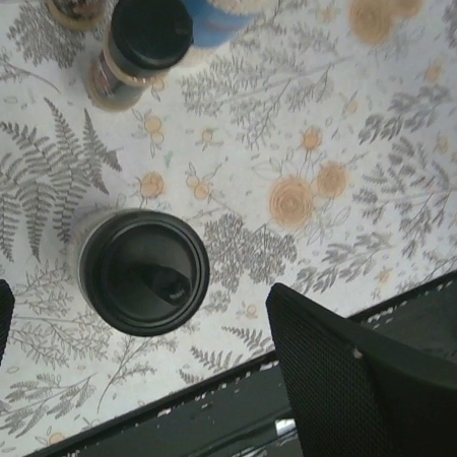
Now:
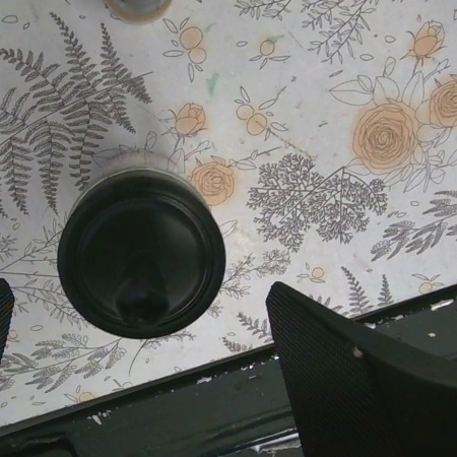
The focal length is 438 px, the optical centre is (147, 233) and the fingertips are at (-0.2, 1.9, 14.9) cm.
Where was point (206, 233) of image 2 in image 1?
[195, 251]
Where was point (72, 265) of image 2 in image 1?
[96, 275]
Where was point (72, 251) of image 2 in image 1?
[96, 261]
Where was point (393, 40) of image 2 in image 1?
[290, 136]
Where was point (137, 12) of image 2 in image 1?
[116, 102]
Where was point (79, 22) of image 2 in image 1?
[67, 107]
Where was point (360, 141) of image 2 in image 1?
[274, 206]
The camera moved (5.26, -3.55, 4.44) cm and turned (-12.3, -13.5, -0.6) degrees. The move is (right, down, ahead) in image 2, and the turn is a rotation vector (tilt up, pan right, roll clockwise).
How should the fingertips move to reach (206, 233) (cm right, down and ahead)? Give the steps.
Match in image 1: (195, 251)
Lens distortion: small
With the camera's turn undone = (195, 251) rotated by (12.3, 13.5, 0.6) degrees = (307, 155)
Disparity in x = 307 - 206 = 101 px
Pixels from centre = 307 - 147 = 160 px
Depth = (focal length * move right - pixels from centre * move ahead) / disparity = (438 * 5.26 - 160 * 4.44) / 101 = (2303.88 - 710.4) / 101 = 1593.48 / 101 = 15.8 cm
Right of the camera = (x - centre x) * depth / focal length = (206 - 147) * 15.8 / 438 = 2.1 cm
Down from the camera = (y - centre y) * depth / focal length = (233 - 233) * 15.8 / 438 = 0.0 cm
From the fingertips = (right, down, depth) - fingertips = (2.1, 0.0, 15.8) - (-0.2, 1.9, 14.9) = (2.3, -1.9, 0.9) cm
Between the fingers? no
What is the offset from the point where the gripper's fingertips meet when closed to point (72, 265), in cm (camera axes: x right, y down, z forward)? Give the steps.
Match in image 1: (96, 275)
Lens distortion: small
With the camera's turn undone = (96, 275) rotated by (12.3, 13.5, 0.6) degrees = (200, 180)
Disparity in x = 200 - 72 = 128 px
Pixels from centre = 200 - 147 = 53 px
Depth = (focal length * move right - pixels from centre * move ahead) / disparity = (438 * 5.26 - 53 * 4.44) / 128 = (2303.88 - 235.32) / 128 = 2068.56 / 128 = 16.2 cm
Right of the camera = (x - centre x) * depth / focal length = (72 - 147) * 16.2 / 438 = -2.8 cm
Down from the camera = (y - centre y) * depth / focal length = (265 - 233) * 16.2 / 438 = 1.2 cm
From the fingertips = (right, down, depth) - fingertips = (-2.8, 1.2, 16.2) - (-0.2, 1.9, 14.9) = (-2.6, -0.7, 1.3) cm
Between the fingers? maybe
